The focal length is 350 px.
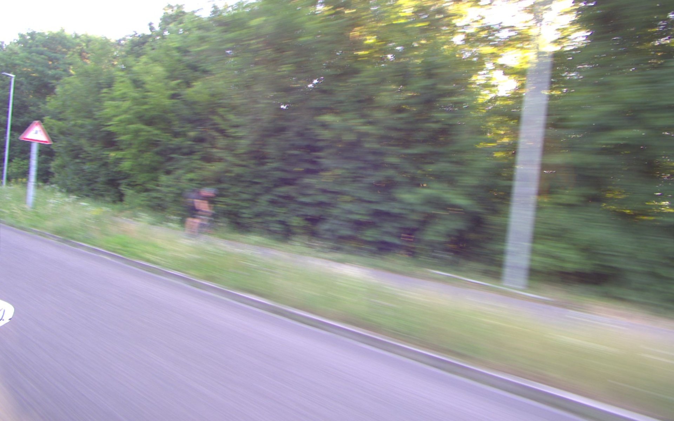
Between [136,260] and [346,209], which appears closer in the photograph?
[136,260]

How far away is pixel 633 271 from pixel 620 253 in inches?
17.8

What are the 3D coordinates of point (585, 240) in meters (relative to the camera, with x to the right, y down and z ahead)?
(5.66, 0.45, 7.97)

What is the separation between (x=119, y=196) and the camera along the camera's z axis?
1957 centimetres

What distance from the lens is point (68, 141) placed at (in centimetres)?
2167

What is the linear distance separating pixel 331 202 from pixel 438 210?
3502 mm

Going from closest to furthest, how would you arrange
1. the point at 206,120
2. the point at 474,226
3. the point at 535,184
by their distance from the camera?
the point at 535,184, the point at 474,226, the point at 206,120

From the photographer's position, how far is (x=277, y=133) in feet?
45.5

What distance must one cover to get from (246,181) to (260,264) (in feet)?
22.9

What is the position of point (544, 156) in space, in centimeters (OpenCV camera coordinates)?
(567, -168, 954)

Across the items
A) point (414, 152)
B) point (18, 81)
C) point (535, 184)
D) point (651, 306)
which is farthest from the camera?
point (18, 81)

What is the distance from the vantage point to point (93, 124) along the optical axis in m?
18.1

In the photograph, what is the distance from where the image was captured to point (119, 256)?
25.7 ft

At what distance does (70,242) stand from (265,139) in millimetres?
7382

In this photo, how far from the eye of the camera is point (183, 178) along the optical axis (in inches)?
562

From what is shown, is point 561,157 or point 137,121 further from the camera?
point 137,121

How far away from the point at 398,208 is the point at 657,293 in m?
6.03

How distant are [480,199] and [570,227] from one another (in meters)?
2.61

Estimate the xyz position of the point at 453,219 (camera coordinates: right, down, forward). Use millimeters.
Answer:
(3187, -14, 9573)

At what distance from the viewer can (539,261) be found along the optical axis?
809cm

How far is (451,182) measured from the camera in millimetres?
10289

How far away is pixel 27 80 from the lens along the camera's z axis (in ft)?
94.6

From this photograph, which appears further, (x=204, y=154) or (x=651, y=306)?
(x=204, y=154)
